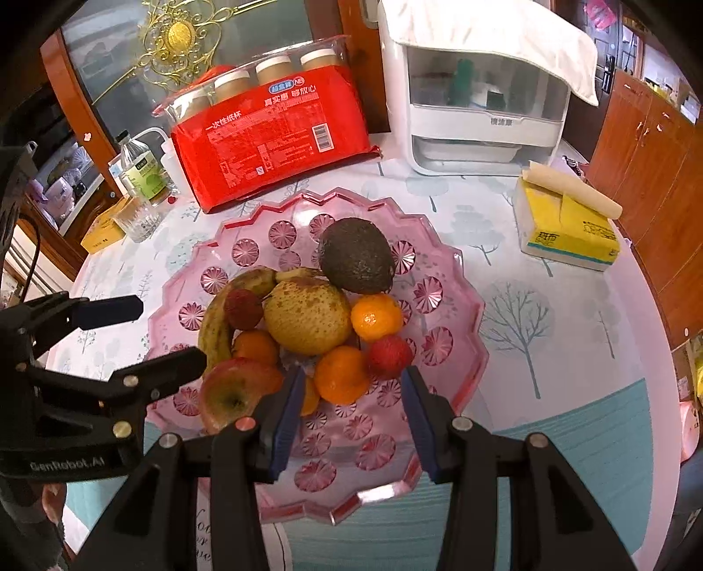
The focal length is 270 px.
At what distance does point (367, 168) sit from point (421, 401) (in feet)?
1.223

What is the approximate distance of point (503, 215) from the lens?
0.960ft

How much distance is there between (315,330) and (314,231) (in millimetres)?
114

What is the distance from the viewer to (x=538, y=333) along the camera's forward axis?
215 mm

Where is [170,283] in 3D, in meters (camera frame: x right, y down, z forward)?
(-0.178, -0.019, 0.218)

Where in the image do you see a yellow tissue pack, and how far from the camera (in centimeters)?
[567, 224], 21.1 centimeters

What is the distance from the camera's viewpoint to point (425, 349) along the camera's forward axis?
189 mm

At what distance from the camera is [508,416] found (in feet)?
0.604

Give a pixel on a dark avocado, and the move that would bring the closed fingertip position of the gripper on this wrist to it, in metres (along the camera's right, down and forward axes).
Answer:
(356, 257), offset (0.001, -0.068, 0.055)

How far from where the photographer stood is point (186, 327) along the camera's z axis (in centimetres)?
21.9

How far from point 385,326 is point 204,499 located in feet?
0.777

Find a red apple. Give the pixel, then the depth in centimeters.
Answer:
(233, 391), 14.4 centimeters

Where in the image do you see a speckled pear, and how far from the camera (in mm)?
(307, 316), 189 mm

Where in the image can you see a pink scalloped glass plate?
[457,316]

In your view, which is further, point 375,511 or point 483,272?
point 483,272

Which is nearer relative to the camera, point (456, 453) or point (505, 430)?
point (456, 453)

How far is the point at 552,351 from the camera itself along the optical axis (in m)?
0.202

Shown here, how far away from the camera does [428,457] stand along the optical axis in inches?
2.84

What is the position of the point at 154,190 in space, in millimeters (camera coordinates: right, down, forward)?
(-425, -240, 423)

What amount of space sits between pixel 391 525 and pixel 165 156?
0.614 meters

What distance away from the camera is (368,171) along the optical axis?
0.371 m

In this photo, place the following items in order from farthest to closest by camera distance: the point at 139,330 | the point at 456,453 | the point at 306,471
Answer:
the point at 139,330 → the point at 306,471 → the point at 456,453
